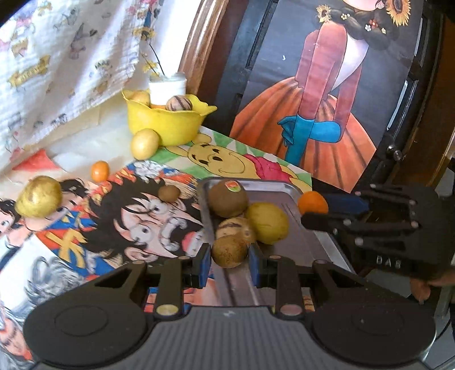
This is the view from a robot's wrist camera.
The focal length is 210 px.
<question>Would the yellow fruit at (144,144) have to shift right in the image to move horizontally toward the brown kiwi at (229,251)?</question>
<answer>yes</answer>
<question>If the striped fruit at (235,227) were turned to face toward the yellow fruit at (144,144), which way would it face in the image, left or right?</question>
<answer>left</answer>
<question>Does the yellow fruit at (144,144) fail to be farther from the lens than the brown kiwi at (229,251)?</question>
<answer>no</answer>
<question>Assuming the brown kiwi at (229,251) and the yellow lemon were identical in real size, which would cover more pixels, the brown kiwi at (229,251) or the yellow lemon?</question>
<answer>the brown kiwi</answer>
